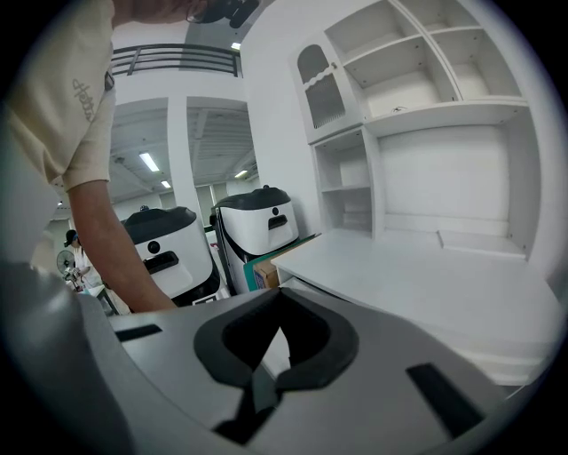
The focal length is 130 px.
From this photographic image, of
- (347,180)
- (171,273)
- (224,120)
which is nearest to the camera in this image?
(171,273)

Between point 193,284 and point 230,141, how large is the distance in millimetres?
3419

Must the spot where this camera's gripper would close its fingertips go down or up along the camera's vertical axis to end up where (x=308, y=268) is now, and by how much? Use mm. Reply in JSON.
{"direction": "down", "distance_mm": 98}

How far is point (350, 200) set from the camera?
0.81 meters

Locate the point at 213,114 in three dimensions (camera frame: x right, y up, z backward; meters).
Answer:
(-1.180, 1.821, -1.706)

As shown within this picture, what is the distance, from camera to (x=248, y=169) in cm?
535.7

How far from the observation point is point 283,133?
109.2cm

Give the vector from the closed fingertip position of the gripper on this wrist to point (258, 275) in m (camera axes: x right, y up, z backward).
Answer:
(-0.125, -0.206, -0.542)

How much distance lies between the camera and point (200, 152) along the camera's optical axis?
2942mm

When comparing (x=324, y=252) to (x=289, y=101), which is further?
(x=289, y=101)

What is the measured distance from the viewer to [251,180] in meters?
6.47

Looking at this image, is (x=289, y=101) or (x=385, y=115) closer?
(x=385, y=115)

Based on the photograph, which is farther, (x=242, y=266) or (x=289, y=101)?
(x=289, y=101)

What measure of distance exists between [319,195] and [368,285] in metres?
0.52

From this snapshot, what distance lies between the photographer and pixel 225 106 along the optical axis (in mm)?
1396

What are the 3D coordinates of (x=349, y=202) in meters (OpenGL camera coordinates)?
(0.414, 0.144, -0.816)

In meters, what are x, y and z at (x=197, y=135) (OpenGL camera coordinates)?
(-1.609, 1.637, -1.963)

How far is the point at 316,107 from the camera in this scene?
0.54 metres

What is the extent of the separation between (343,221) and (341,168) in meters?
0.35

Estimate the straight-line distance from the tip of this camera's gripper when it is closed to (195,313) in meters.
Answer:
0.06

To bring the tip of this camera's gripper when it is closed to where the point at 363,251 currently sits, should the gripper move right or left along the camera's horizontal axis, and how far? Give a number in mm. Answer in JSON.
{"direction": "right", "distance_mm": 314}

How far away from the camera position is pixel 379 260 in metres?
0.39

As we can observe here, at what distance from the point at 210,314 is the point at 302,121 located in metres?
1.21

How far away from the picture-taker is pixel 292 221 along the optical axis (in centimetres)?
100.0

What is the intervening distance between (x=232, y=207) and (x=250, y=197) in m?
0.13

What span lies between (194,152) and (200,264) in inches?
127.21

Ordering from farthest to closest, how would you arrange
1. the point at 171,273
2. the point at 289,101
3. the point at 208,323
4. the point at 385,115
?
1. the point at 289,101
2. the point at 171,273
3. the point at 385,115
4. the point at 208,323
